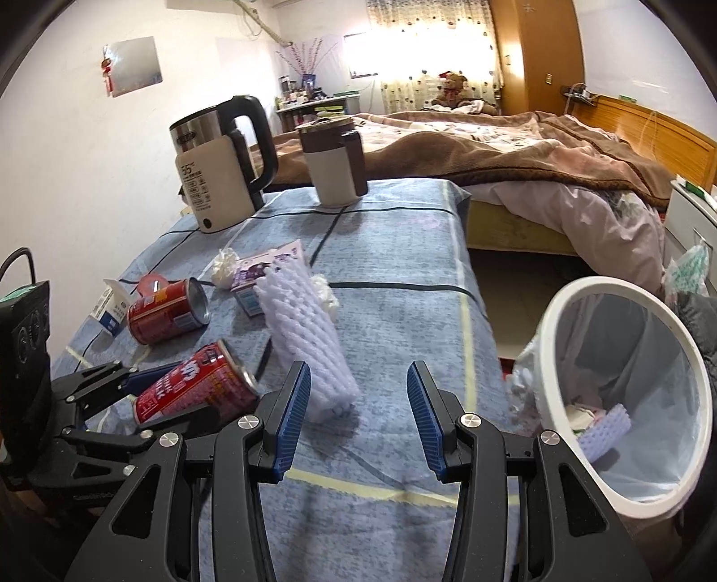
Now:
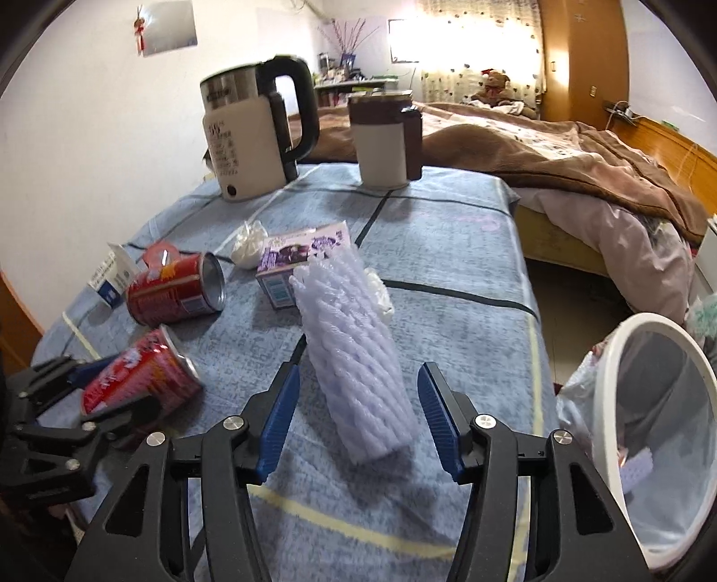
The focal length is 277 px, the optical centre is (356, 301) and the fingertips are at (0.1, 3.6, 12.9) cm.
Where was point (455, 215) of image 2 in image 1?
[399, 220]
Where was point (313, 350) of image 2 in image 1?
[274, 338]
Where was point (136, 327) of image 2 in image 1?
[137, 347]
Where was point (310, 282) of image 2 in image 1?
[268, 287]
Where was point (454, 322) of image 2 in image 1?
[392, 308]
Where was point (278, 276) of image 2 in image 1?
[248, 288]
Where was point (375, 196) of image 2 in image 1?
[331, 214]
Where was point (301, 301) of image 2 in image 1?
[263, 303]
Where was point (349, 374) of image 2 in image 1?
[298, 349]
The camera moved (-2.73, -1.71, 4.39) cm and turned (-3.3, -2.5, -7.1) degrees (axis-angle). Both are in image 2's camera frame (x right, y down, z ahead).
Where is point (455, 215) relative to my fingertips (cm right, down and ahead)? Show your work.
Same point in image 1: (399, 220)
Lens distortion: too large to triangulate
Depth by eye ≈ 28.2 cm
Right of the camera ≈ 10.9 cm
Down from the camera ≈ -9.6 cm
Offset = (right, down, depth) − fingertips = (10.9, -9.6, 28.2) − (0.1, 3.6, 12.9) = (10.8, -13.2, 15.3) cm
If I closed now, would that point be between the fingertips? no
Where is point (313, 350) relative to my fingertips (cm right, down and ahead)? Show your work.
Same point in image 1: (274, 338)
Lens distortion: small
Without the rotation = (274, 338) rotated by (3.3, 2.5, 7.1) degrees = (284, 312)
Disparity in y = 312 − 350 = -38 px
Pixels from centre = 312 − 301 = 11 px
Depth = (focal length × move down − pixels from centre × move ahead) ÷ disparity = (277 × (-1.71) − 11 × 4.39) ÷ (-38) = (-473.67 − 48.29) ÷ (-38) = -521.96 ÷ (-38) = 13.7 cm
Right of the camera = (x − centre x) × depth ÷ focal length = (313 − 356) × 13.7 ÷ 277 = -2.1 cm
Down from the camera = (y − centre y) × depth ÷ focal length = (350 − 301) × 13.7 ÷ 277 = 2.4 cm
Offset = (right, down, depth) − fingertips = (-2.1, 2.4, 13.7) − (0.1, 3.6, 12.9) = (-2.2, -1.2, 0.8) cm
If I closed now, would that point be between the fingertips? maybe
